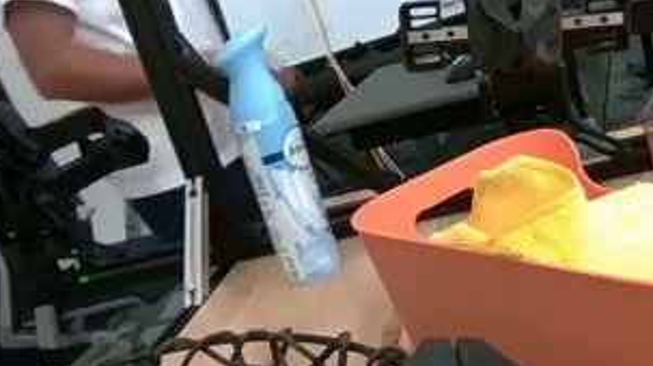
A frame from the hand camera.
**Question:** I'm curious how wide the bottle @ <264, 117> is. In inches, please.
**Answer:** Something like 2.3 in.

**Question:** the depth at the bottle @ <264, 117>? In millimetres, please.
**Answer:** Depth: 647 mm.

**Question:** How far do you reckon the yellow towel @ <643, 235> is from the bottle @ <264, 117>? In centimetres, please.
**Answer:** Roughly 40.6 cm.

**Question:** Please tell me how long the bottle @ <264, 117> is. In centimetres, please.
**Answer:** I'd guess 24.4 cm.

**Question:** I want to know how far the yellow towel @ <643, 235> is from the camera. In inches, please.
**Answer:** 13.5 in from the camera.

